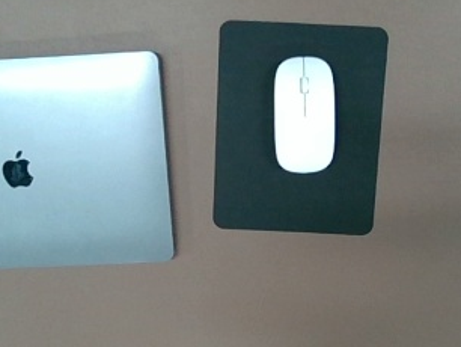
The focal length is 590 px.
width across the mouse (mm): 58
the silver laptop at pixel (x=15, y=163)–the mouse at pixel (x=303, y=77) distance (mm): 299
length of the mouse (mm): 112
